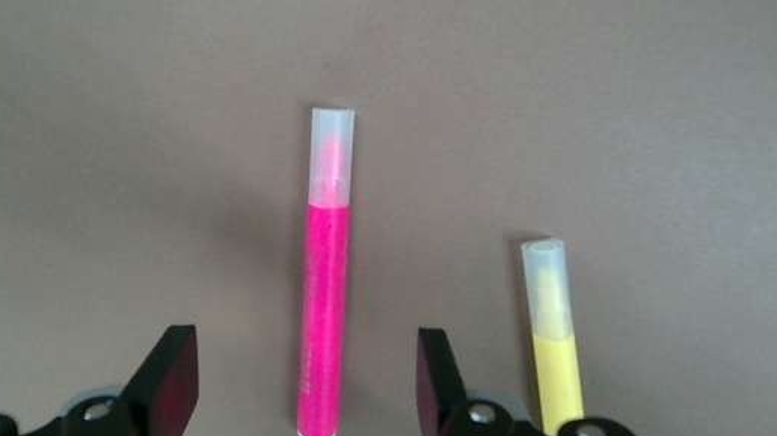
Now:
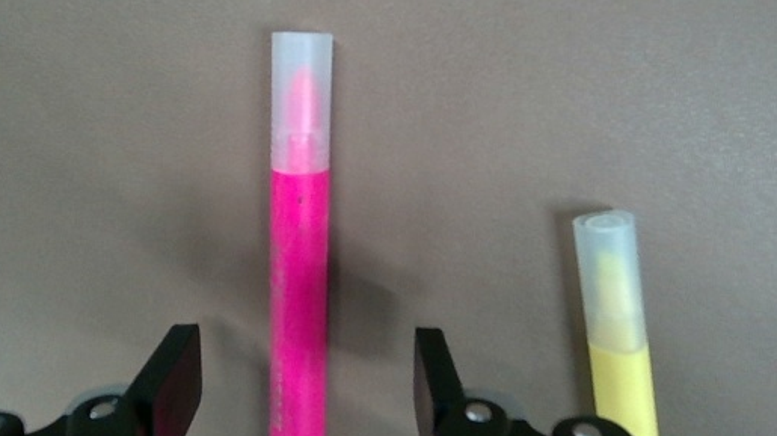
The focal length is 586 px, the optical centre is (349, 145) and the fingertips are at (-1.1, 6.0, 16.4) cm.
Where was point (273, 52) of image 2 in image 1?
[313, 122]
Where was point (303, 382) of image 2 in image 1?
[326, 359]
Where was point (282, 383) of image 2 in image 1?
[311, 360]
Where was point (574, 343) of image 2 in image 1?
[521, 333]
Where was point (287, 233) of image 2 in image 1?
[319, 249]
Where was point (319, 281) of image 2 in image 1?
[340, 285]
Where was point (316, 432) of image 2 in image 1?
[334, 396]
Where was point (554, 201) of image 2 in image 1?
[508, 230]
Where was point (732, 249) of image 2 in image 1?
[635, 268]
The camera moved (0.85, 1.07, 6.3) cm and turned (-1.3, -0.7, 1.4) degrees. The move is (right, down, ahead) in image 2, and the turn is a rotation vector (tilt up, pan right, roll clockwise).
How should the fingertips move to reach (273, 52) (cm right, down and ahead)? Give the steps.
In image 1: (313, 122)
Lens distortion: small
Corrected for the turn = (313, 122) rotated by (1.3, 0.7, -1.4) degrees = (319, 109)
Shift in y = 109 - 52 = 57 px
Pixels from centre = 109 - 145 = -36 px
Depth = (focal length * move down - pixels from centre * move ahead) / shift = (586 * 1.07 - (-36) * 6.3) / 57 = (627.02 - (-226.8)) / 57 = 853.82 / 57 = 15.0 cm
Right of the camera = (x - centre x) * depth / focal length = (273 - 349) * 15.0 / 586 = -1.9 cm
Down from the camera = (y - centre y) * depth / focal length = (52 - 145) * 15.0 / 586 = -2.4 cm
Offset = (right, down, depth) - fingertips = (-1.9, -2.4, 15.0) - (-1.1, 6.0, 16.4) = (-0.8, -8.4, -1.4) cm
Between the fingers? no
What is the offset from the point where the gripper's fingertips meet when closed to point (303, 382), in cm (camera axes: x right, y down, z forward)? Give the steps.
In image 1: (326, 359)
Lens distortion: small
Corrected for the turn = (326, 359) rotated by (1.3, 0.7, -1.4) degrees = (338, 344)
Shift in y = 344 - 382 = -38 px
Pixels from centre = 344 - 145 = 199 px
Depth = (focal length * move down - pixels from centre * move ahead) / shift = (586 * 1.07 - 199 * 6.3) / (-38) = (627.02 - 1253.7) / (-38) = -626.68 / (-38) = 16.5 cm
Right of the camera = (x - centre x) * depth / focal length = (303 - 349) * 16.5 / 586 = -1.3 cm
Down from the camera = (y - centre y) * depth / focal length = (382 - 145) * 16.5 / 586 = 6.7 cm
Offset = (right, down, depth) - fingertips = (-1.3, 6.7, 16.5) - (-1.1, 6.0, 16.4) = (-0.2, 0.7, 0.1) cm
Between the fingers? yes
